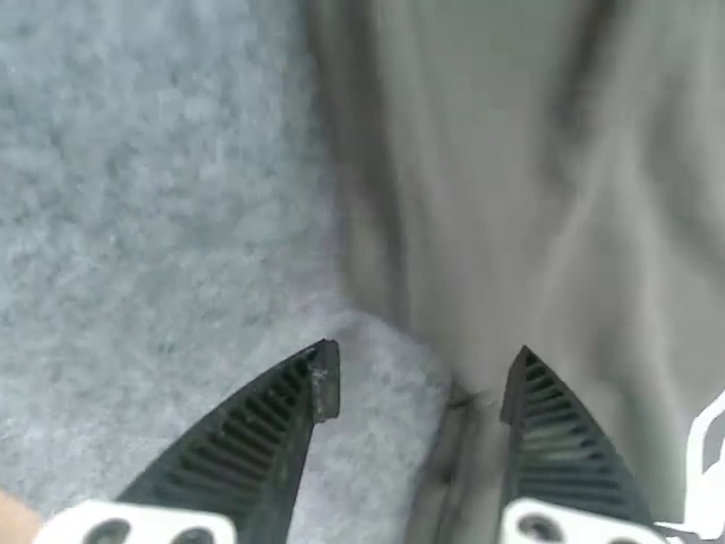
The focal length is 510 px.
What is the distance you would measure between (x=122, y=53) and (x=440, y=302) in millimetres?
105

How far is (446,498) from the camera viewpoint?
0.18m

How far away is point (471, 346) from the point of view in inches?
6.44

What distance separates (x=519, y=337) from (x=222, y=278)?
0.309ft

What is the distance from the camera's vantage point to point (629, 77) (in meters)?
0.14

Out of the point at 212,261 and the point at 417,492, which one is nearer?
the point at 212,261

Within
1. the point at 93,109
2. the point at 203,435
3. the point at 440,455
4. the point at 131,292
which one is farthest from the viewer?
the point at 440,455

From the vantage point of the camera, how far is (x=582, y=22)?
13.5 cm

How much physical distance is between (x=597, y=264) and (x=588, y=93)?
52 millimetres

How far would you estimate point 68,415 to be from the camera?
0.15 m

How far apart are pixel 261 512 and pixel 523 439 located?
4.8cm

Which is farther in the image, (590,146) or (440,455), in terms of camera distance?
(440,455)

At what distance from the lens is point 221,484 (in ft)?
0.28

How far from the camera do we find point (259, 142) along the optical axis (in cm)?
13.1

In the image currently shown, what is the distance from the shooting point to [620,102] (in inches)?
5.69

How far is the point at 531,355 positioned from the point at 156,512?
86 millimetres

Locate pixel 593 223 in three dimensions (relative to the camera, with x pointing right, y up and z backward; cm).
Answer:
(6.7, 1.5, -15.6)

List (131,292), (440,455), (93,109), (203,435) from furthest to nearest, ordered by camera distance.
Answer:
(440,455)
(131,292)
(93,109)
(203,435)

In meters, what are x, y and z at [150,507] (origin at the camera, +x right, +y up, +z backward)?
(-0.034, -0.035, -0.077)

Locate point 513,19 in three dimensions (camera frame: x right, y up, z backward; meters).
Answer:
(0.036, 0.065, -0.132)

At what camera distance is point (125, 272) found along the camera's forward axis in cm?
13.6

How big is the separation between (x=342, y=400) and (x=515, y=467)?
0.08m

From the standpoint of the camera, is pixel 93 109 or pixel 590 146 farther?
pixel 590 146
